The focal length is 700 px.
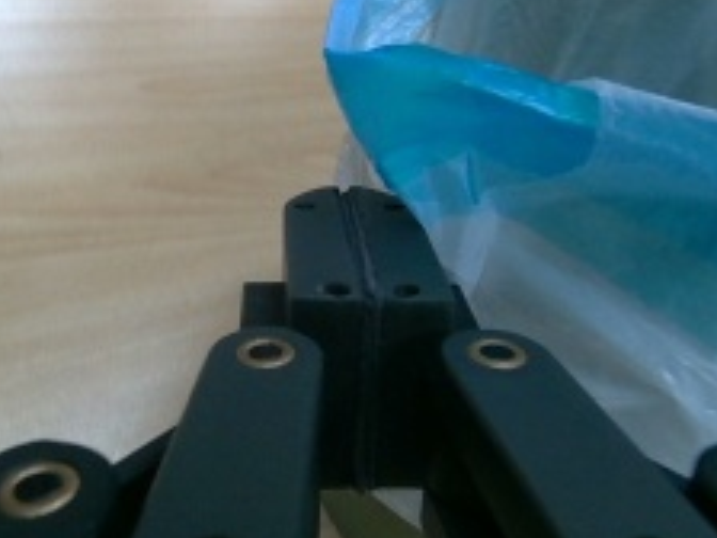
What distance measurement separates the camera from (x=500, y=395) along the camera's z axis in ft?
0.236

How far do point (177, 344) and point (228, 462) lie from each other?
0.575 feet

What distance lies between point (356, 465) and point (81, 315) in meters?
0.155

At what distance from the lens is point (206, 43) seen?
333 mm

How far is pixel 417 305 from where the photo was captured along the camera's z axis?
0.087 metres

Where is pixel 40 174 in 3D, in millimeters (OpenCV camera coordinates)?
(-116, -34, 244)

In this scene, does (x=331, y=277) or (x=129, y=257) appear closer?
(x=331, y=277)

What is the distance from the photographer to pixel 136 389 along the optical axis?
0.211 metres

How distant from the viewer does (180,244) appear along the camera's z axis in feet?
0.828

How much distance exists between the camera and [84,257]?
23.2 centimetres

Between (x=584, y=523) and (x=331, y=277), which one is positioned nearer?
(x=584, y=523)

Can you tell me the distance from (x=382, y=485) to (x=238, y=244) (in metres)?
0.182

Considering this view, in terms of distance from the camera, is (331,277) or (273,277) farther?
(273,277)

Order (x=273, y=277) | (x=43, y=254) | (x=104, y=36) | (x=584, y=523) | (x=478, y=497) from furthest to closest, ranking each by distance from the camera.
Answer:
1. (x=104, y=36)
2. (x=273, y=277)
3. (x=43, y=254)
4. (x=478, y=497)
5. (x=584, y=523)

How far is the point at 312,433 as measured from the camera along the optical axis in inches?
2.53

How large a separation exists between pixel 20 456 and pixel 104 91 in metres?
0.254

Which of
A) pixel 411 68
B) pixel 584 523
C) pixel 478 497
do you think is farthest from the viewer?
pixel 411 68

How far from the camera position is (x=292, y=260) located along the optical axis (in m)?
0.097

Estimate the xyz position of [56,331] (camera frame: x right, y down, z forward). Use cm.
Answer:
(-9.5, 2.0, 21.1)

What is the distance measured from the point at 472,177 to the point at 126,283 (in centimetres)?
14.9

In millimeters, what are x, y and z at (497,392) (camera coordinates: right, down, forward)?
(14, 13, 72)

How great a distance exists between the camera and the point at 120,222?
247 mm

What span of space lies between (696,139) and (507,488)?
6.8 cm
